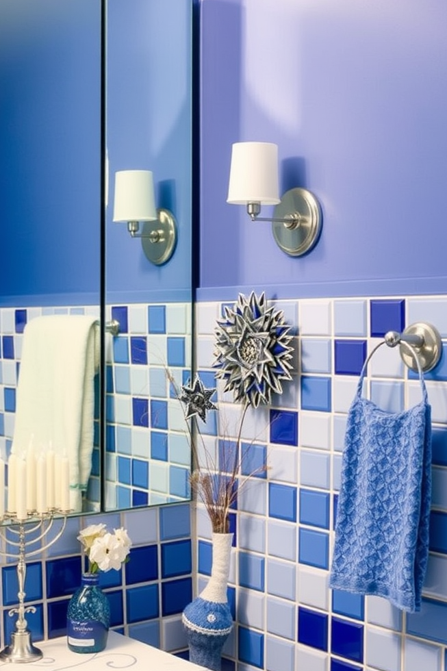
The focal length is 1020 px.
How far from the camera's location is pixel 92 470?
1971mm

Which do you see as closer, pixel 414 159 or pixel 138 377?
pixel 414 159

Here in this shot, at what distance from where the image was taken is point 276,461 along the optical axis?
1.93m

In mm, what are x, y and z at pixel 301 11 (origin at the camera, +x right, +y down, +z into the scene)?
(141, -586, 1879)

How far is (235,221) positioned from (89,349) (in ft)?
1.26

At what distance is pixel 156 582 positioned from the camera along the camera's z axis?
204 cm

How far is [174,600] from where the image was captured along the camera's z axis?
6.80 ft

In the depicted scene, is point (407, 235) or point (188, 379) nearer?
point (407, 235)

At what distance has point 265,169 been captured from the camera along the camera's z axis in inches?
72.1

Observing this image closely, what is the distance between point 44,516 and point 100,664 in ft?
0.92

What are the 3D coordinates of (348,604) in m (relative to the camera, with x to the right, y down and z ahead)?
(0.22, 0.47, 1.78)

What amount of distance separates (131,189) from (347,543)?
818 millimetres

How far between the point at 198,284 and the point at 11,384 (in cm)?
48

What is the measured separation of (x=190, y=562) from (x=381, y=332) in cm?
70

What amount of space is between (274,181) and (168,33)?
1.47 feet

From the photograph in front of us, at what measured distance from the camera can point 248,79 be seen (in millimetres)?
1999

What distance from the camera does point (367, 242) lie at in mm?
1752

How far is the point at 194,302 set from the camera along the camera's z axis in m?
2.12

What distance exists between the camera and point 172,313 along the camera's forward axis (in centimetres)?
208

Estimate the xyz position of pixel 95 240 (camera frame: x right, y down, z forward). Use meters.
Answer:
(-0.25, -0.18, 1.98)

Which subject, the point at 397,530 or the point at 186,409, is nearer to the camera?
the point at 397,530
